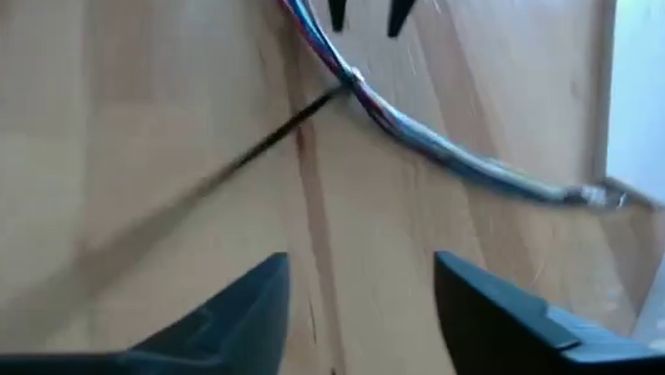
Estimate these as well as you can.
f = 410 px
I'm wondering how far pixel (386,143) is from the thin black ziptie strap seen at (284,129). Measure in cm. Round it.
5

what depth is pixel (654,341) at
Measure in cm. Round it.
20

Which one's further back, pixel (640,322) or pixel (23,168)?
pixel (640,322)

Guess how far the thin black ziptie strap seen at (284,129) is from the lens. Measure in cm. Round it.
20

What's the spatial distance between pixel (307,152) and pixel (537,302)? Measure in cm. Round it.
14

